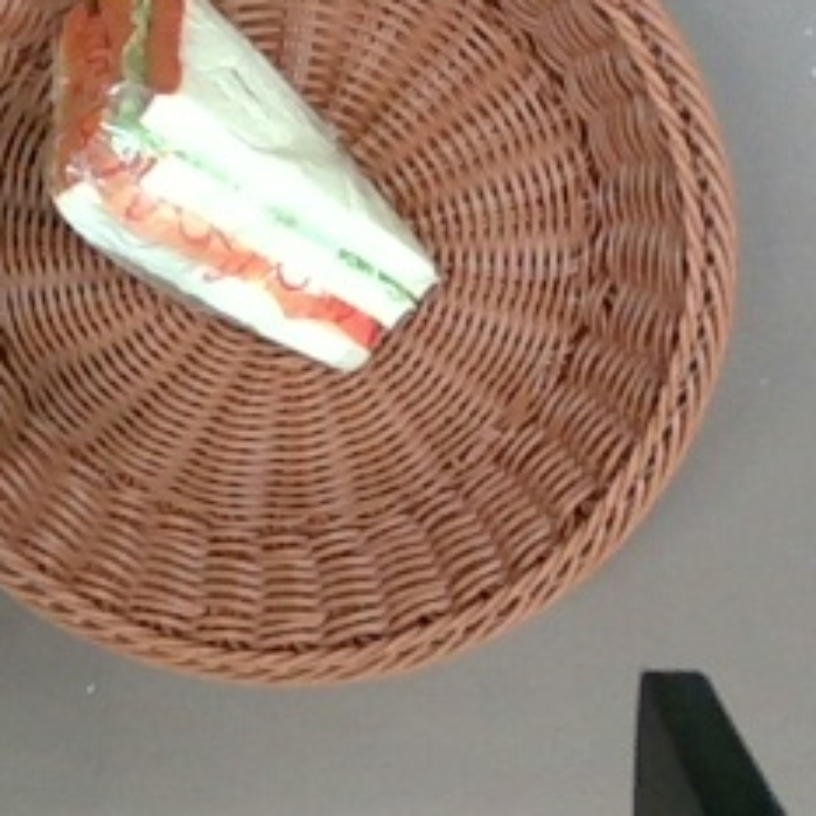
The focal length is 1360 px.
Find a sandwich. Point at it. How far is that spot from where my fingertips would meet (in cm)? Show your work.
Where the fingertips would meet: pixel (248, 688), depth ~ 16.3 cm
Sandwich: pixel (229, 183), depth ~ 37.3 cm
Forward = object depth - fingertip depth = 37.3 - 16.3 = 21.0 cm
Right of the fingertips ~ -2.1 cm
Down from the fingertips ~ -7.1 cm
Total distance = sqrt(forward**2 + right**2 + down**2) = sqrt(21.0**2 + (-2.1)**2 + (-7.1)**2) = 22.3 cm
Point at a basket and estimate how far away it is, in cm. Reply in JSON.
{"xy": [569, 450], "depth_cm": 47.5}
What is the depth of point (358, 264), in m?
0.426
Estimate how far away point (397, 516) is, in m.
0.501
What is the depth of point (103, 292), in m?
0.482
